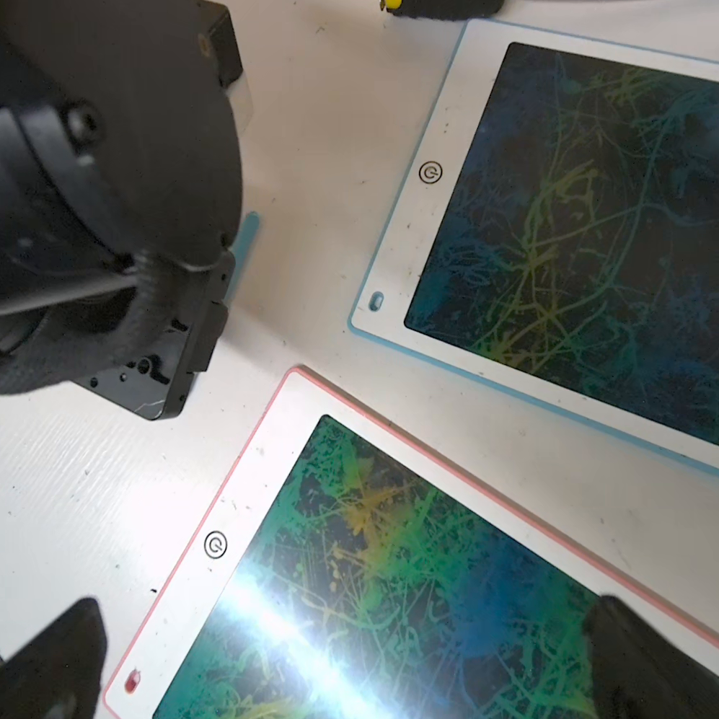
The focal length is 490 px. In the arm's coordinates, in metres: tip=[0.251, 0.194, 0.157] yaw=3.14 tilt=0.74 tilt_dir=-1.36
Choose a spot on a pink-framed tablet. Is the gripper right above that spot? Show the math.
Pink-framed tablet: pixel (384, 602)
Where the gripper would land: (391, 550)
Error right in the image ≈ -0.004 m
Error up in the image ≈ -0.022 m
Image right, in the arm's axes = (cos(yaw), sin(yaw)) = (cos(3.14), sin(3.14)) = (-1.000, 0.002)
Image up, in the arm's axes = (-sin(yaw), cos(yaw)) = (-0.002, -1.000)
Move = error right × image right + error up × image up = -0.004 × (-1.000, 0.002) + (-0.022) × (-0.002, -1.000) = (0.004, 0.022) m
Goal = tip + move = (0.251, 0.194) + (0.004, 0.022) = (0.255, 0.216) m
Distance to move = √(0.004² + 0.022²) = 0.022 m
Lined up (within 0.02 m)? 0.022 ≥ 0.02, so no
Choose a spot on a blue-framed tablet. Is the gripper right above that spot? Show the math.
Blue-framed tablet: pixel (685, 290)
Where the gripper would land: (391, 550)
Error right in the image ≈ 0.141 m
Error up in the image ≈ 0.112 m
Image right, in the arm's axes = (cos(yaw), sin(yaw)) = (cos(3.14), sin(3.14)) = (-1.000, 0.002)
Image up, in the arm's axes = (-sin(yaw), cos(yaw)) = (-0.002, -1.000)
Move = error right × image right + error up × image up = 0.141 × (-1.000, 0.002) + 0.112 × (-0.002, -1.000) = (-0.141, -0.112) m
Goal = tip + move = (0.251, 0.194) + (-0.141, -0.112) = (0.110, 0.082) m
Distance to move = √((-0.141)² + (-0.112)²) = 0.180 m
Lined up (within 0.02 m)? 0.180 ≥ 0.02, so no
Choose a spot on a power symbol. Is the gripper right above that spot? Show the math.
Power symbol: pixel (428, 173)
Where the gripper would land: (391, 550)
Error right in the image ≈ 0.025 m
Error up in the image ≈ 0.184 m
Image right, in the arm's axes = (cos(yaw), sin(yaw)) = (cos(3.14), sin(3.14)) = (-1.000, 0.002)
Image up, in the arm's axes = (-sin(yaw), cos(yaw)) = (-0.002, -1.000)
Move = error right × image right + error up × image up = 0.025 × (-1.000, 0.002) + 0.184 × (-0.002, -1.000) = (-0.025, -0.184) m
Goal = tip + move = (0.251, 0.194) + (-0.025, -0.184) = (0.226, 0.010) m
Distance to move = √((-0.025)² + (-0.184)²) = 0.186 m
Lined up (within 0.02 m)? 0.186 ≥ 0.02, so no
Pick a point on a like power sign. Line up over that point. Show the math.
Like power sign: pixel (216, 547)
Where the gripper would land: (391, 550)
Error right in the image ≈ -0.090 m
Error up in the image ≈ -0.001 m
Image right, in the arm's axes = (cos(yaw), sin(yaw)) = (cos(3.14), sin(3.14)) = (-1.000, 0.002)
Image up, in the arm's axes = (-sin(yaw), cos(yaw)) = (-0.002, -1.000)
Move = error right × image right + error up × image up = -0.090 × (-1.000, 0.002) + (-0.001) × (-0.002, -1.000) = (0.090, 0.001) m
Goal = tip + move = (0.251, 0.194) + (0.090, 0.001) = (0.341, 0.195) m
Distance to move = √(0.090² + 0.001²) = 0.090 m
Lined up before the move (within 0.02 m)? 0.090 ≥ 0.02, so no
